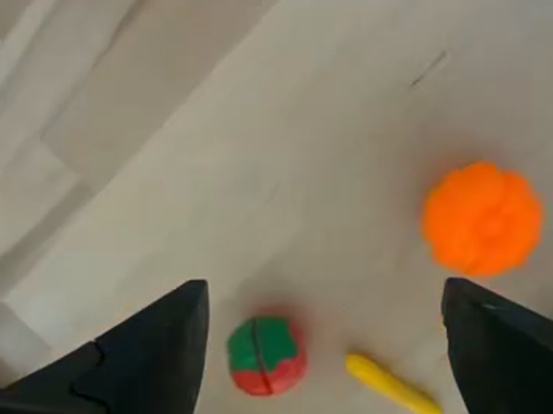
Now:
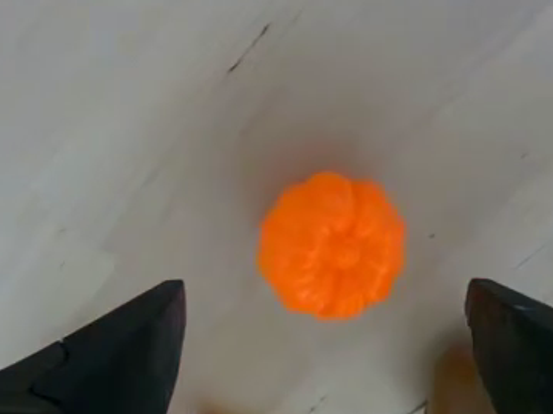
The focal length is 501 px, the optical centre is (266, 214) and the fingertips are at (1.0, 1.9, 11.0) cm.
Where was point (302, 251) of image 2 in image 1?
[457, 220]
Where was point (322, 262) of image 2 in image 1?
[473, 229]
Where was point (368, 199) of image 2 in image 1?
[515, 185]
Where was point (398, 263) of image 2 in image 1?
[536, 236]
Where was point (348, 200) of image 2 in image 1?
[499, 184]
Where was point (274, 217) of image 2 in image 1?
[438, 192]
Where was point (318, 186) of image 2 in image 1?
[475, 172]
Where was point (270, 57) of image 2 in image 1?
[442, 79]
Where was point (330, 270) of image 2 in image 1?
[478, 236]
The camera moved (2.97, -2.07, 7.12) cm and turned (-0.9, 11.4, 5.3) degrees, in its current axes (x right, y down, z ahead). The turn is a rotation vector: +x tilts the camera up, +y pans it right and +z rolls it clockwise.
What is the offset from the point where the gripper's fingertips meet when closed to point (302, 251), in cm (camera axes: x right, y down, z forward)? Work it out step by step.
In image 1: (457, 220)
Lens distortion: small
Without the rotation = (457, 220) rotated by (0.9, -11.4, -5.3) degrees = (349, 200)
Parallax in y = 200 - 251 = -51 px
Pixels from centre = 200 - 214 = -14 px
Depth = (focal length * move down - pixels from centre * move ahead) / parallax = (501 * (-2.07) - (-14) * 7.12) / (-51) = (-1037.07 - (-99.68)) / (-51) = -937.39 / (-51) = 18.4 cm
Right of the camera = (x - centre x) * depth / focal length = (302 - 266) * 18.4 / 501 = 1.3 cm
Down from the camera = (y - centre y) * depth / focal length = (251 - 214) * 18.4 / 501 = 1.4 cm
From the fingertips = (right, down, depth) - fingertips = (1.3, 1.4, 18.4) - (1.0, 1.9, 11.0) = (0.3, -0.5, 7.4) cm
If I closed now, would that point be between the fingertips? no
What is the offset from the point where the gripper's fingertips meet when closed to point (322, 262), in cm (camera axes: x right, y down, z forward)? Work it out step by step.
In image 1: (473, 229)
Lens distortion: small
Without the rotation = (473, 229) rotated by (0.9, -11.4, -5.3) degrees = (364, 207)
Parallax in y = 207 - 262 = -55 px
Pixels from centre = 207 - 214 = -7 px
Depth = (focal length * move down - pixels from centre * move ahead) / parallax = (501 * (-2.07) - (-7) * 7.12) / (-55) = (-1037.07 - (-49.84)) / (-55) = -987.23 / (-55) = 17.9 cm
Right of the camera = (x - centre x) * depth / focal length = (322 - 266) * 17.9 / 501 = 2.0 cm
Down from the camera = (y - centre y) * depth / focal length = (262 - 214) * 17.9 / 501 = 1.7 cm
From the fingertips = (right, down, depth) - fingertips = (2.0, 1.7, 17.9) - (1.0, 1.9, 11.0) = (1.0, -0.2, 6.9) cm
If I closed now, would that point be between the fingertips? no
